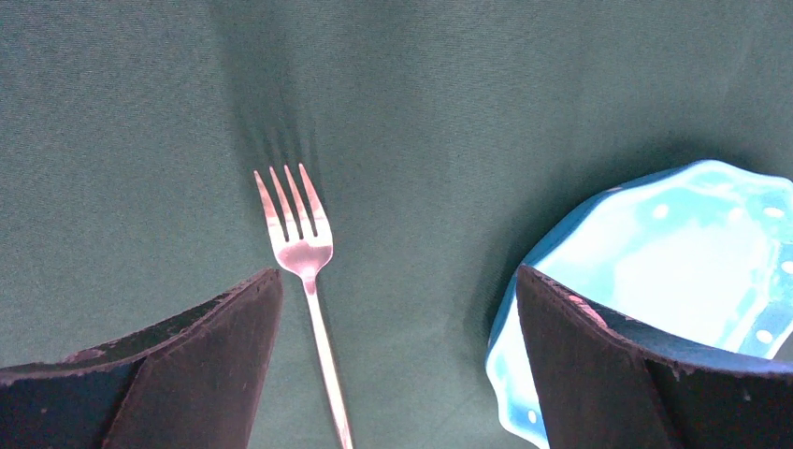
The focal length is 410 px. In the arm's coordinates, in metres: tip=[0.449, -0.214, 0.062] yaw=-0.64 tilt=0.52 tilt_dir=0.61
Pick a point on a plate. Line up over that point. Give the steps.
Plate: pixel (670, 248)
Where the gripper would land: (381, 229)
Error right in the picture ≈ 0.157 m
Error up in the picture ≈ -0.022 m
Picture right, in the arm's axes = (cos(yaw), sin(yaw)) = (cos(-0.64), sin(-0.64)) = (0.802, -0.597)
Picture up, in the arm's axes = (-sin(yaw), cos(yaw)) = (0.597, 0.802)
Move = error right × picture right + error up × picture up = 0.157 × (0.802, -0.597) + (-0.022) × (0.597, 0.802) = (0.113, -0.111) m
Goal = tip + move = (0.449, -0.214) + (0.113, -0.111) = (0.562, -0.325) m
Length of the move = √(0.113² + (-0.111)²) = 0.158 m
Lined up before moving (within 0.02 m)? 0.158 ≥ 0.02, so no
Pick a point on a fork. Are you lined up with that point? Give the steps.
Fork: pixel (304, 253)
Where the gripper would land: (381, 229)
Error right in the picture ≈ -0.036 m
Error up in the picture ≈ -0.008 m
Picture right, in the arm's axes = (cos(yaw), sin(yaw)) = (cos(-0.64), sin(-0.64)) = (0.802, -0.597)
Picture up, in the arm's axes = (-sin(yaw), cos(yaw)) = (0.597, 0.802)
Move = error right × picture right + error up × picture up = -0.036 × (0.802, -0.597) + (-0.008) × (0.597, 0.802) = (-0.034, 0.015) m
Goal = tip + move = (0.449, -0.214) + (-0.034, 0.015) = (0.415, -0.199) m
Length of the move = √((-0.034)² + 0.015²) = 0.037 m
Lined up (within 0.02 m)? 0.037 ≥ 0.02, so no
